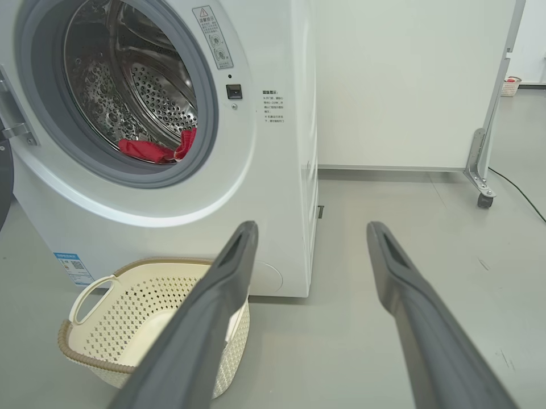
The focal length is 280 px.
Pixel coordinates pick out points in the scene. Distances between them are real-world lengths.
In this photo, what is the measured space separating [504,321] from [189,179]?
28.20 inches

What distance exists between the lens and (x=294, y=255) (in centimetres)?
55.3

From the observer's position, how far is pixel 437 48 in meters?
0.841

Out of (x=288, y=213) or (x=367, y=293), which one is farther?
(x=367, y=293)

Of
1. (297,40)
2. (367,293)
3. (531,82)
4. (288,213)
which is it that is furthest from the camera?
(531,82)

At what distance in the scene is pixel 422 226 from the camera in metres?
0.841

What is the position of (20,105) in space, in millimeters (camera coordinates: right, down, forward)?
(-431, -168, 509)

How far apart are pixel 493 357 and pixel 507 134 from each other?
5.104ft

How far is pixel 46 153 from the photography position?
1.803ft

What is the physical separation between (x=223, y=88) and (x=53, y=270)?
0.780 meters

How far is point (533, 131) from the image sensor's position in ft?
4.963

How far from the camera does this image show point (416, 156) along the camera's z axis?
1008 mm

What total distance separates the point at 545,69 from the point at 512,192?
2.501 m

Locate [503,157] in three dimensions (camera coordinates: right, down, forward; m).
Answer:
(1.102, -0.231, 1.227)

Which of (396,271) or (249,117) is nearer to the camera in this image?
(396,271)

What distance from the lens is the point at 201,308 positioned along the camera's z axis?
0.238ft

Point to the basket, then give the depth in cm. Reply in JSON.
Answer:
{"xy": [108, 318], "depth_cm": 54.2}

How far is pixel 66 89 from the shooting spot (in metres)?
0.556
